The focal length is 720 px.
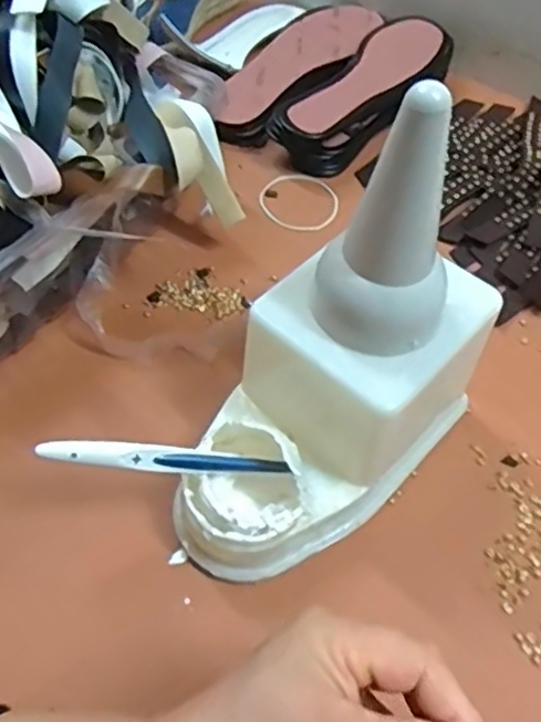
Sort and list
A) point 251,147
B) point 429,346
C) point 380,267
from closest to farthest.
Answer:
point 380,267, point 429,346, point 251,147

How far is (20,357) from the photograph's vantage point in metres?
0.49

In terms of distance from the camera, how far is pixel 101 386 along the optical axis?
47.5 centimetres

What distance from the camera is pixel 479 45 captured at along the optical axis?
68.7 centimetres

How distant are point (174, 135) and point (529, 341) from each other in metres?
0.29

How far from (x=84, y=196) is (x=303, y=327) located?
0.557 ft

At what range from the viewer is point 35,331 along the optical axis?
49.9 cm

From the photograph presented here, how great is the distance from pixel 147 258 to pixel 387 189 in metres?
0.26

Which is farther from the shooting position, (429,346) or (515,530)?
(515,530)

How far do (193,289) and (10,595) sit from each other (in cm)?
23.7

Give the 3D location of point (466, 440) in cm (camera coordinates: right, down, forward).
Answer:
(12.3, 4.8, 47.9)

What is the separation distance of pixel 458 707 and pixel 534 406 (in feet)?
0.88

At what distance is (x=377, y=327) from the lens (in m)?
0.37

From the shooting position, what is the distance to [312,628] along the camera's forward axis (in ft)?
0.90

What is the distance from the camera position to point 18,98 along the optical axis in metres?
0.40

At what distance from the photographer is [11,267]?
42.3 cm

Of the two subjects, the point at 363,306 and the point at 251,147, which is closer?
the point at 363,306

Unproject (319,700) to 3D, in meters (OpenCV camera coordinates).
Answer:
(0.015, 0.112, 0.260)

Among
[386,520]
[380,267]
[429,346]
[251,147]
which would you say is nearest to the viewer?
[380,267]

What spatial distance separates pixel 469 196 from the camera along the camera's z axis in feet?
1.95

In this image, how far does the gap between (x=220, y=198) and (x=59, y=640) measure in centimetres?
30.4

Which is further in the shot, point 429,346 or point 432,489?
point 432,489

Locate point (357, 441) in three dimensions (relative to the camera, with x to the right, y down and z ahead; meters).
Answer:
(0.045, 0.041, 0.392)
